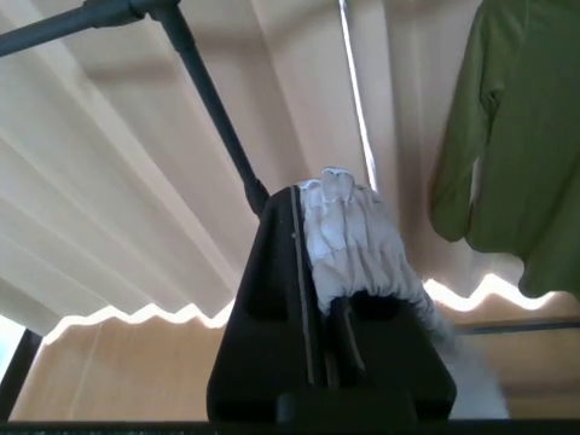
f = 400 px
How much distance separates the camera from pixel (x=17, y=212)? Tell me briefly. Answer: Around 37.9 inches.
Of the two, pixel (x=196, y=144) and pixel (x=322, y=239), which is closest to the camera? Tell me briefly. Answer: Pixel (x=322, y=239) is nearer.
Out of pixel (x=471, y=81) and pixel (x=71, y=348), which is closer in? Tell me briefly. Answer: I'd say pixel (x=471, y=81).
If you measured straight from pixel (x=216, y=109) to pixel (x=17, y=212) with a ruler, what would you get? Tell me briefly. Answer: Somewhere around 31.2 inches.
